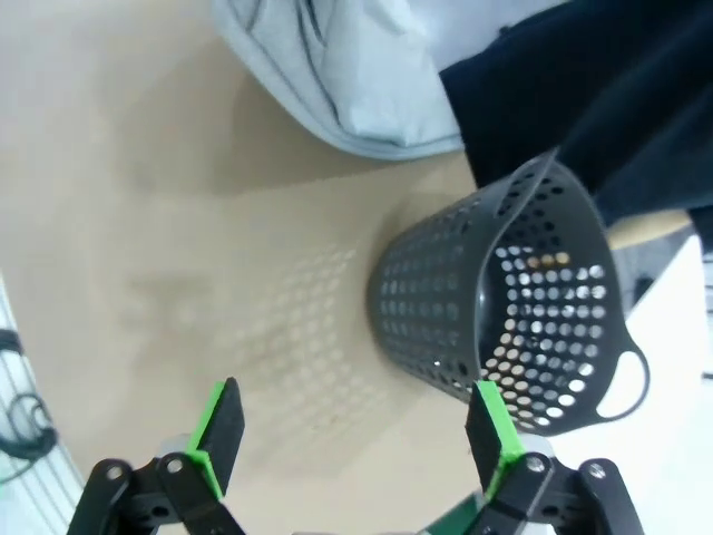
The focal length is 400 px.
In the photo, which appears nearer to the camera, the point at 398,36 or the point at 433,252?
the point at 433,252

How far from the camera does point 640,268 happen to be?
2503 mm

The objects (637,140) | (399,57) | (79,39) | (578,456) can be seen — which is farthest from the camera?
(578,456)

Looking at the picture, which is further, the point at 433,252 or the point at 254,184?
the point at 254,184

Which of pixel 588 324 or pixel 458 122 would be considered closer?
pixel 588 324

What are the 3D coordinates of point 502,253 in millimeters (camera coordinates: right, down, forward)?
(186, -32, 491)

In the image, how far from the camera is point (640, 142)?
0.38 meters

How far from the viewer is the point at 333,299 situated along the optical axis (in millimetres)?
440

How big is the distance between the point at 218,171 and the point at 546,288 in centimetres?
39.3

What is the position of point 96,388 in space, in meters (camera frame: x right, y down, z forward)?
(-0.251, 0.105, 0.322)

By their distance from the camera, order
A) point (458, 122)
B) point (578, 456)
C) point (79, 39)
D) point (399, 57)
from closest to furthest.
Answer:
point (79, 39)
point (399, 57)
point (458, 122)
point (578, 456)

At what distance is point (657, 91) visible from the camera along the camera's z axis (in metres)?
0.33

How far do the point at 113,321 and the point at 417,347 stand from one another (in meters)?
0.29

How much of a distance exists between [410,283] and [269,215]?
0.535 ft

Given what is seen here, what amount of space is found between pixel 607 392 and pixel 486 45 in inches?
81.13

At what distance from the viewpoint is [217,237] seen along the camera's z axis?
0.39 m

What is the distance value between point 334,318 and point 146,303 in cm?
19.9

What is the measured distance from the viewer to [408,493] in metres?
0.48

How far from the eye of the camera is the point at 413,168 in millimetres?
499

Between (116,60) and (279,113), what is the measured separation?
0.20 meters

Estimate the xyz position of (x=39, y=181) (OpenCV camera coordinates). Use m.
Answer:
(-0.311, -0.096, 0.300)

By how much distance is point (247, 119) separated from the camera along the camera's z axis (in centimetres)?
40.3

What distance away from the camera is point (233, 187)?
0.39 metres
